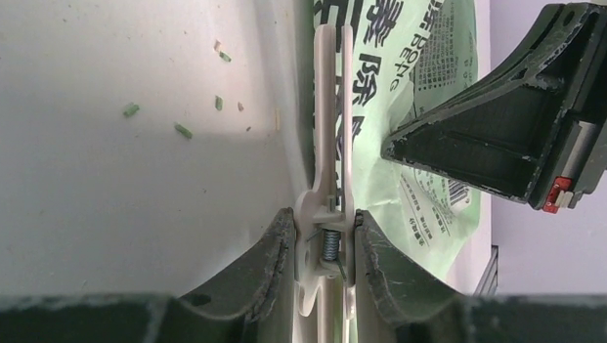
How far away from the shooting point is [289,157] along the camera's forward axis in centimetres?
17.2

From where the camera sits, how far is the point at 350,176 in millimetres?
143

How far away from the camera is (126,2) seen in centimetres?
10.9

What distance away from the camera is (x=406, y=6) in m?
0.188

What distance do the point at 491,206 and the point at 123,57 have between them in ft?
2.460

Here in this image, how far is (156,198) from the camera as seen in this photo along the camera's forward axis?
11.7cm

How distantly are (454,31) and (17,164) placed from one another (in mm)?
252

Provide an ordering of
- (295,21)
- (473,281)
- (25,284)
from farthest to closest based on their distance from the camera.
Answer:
(473,281) → (295,21) → (25,284)

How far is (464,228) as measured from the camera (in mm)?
307

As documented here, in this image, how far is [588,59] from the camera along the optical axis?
0.607ft

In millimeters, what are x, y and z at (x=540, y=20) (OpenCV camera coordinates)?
(128, -82, 217)

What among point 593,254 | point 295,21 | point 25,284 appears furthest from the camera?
point 593,254

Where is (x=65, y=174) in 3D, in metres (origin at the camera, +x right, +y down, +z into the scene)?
(-0.053, 0.001, 0.096)

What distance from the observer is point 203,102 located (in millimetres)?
132

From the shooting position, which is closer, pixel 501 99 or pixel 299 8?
pixel 299 8

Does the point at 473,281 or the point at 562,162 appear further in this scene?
the point at 473,281

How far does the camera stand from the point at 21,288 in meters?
0.089

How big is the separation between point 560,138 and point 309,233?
0.141m

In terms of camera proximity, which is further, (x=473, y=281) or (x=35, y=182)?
(x=473, y=281)

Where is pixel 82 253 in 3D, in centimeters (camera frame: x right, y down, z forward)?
(-5.1, 1.9, 10.0)

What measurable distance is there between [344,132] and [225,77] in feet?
0.142

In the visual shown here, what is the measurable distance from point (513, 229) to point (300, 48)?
0.687 m

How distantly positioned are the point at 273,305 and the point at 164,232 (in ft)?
0.197
